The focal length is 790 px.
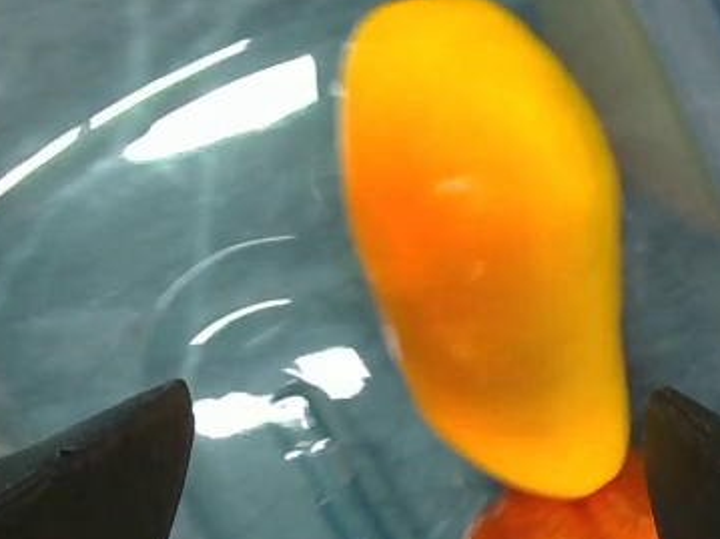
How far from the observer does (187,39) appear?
0.216m

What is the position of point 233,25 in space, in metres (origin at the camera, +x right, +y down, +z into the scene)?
(-0.033, -0.064, 0.213)

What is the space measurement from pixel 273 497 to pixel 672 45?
0.567 ft

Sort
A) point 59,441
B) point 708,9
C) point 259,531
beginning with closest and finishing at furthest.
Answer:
point 59,441, point 708,9, point 259,531

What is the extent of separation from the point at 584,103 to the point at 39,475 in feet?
0.403

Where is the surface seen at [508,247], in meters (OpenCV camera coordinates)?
(0.030, -0.004, 0.159)

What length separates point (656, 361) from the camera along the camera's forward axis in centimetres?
21.9

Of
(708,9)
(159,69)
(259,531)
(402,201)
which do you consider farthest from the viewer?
(259,531)

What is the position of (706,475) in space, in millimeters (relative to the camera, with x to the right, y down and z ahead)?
(50, 29, 107)

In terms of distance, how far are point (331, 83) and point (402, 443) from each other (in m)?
0.105

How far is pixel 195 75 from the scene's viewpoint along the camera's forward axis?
21.8 cm

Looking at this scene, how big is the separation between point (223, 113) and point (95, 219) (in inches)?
1.89

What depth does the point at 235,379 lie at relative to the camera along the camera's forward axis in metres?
0.235

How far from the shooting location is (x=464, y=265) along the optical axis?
16.2 cm

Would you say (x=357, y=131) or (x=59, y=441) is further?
(x=357, y=131)

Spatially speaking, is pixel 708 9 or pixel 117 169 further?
pixel 117 169

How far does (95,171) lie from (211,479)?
0.097 metres

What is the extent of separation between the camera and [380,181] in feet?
0.561

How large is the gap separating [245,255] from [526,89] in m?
0.101

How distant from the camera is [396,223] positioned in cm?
16.9

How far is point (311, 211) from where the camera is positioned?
0.222 metres

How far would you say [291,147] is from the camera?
0.218 meters
